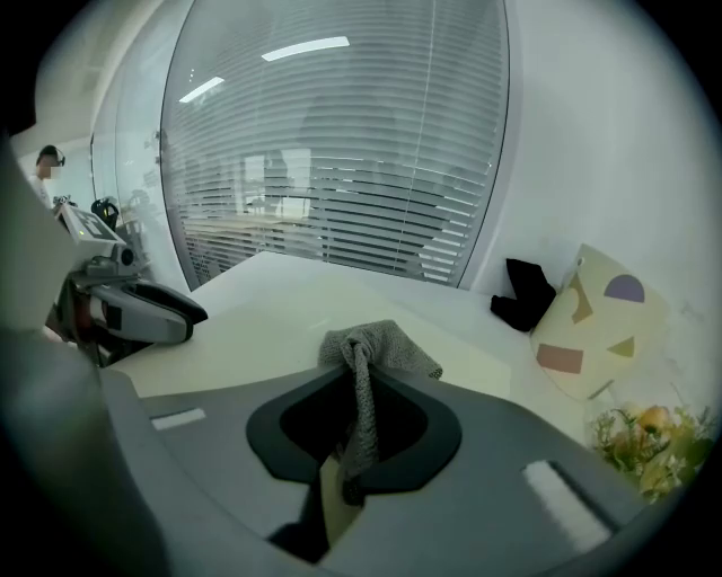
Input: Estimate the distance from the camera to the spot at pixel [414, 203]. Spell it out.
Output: Thirty-three centimetres.
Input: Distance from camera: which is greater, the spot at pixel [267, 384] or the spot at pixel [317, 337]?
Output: The spot at pixel [317, 337].
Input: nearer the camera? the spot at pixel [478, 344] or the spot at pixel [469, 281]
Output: The spot at pixel [478, 344].
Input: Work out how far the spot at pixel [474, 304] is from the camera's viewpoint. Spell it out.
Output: Thirty centimetres.
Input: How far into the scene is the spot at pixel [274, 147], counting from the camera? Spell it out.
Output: Thirty-one centimetres.
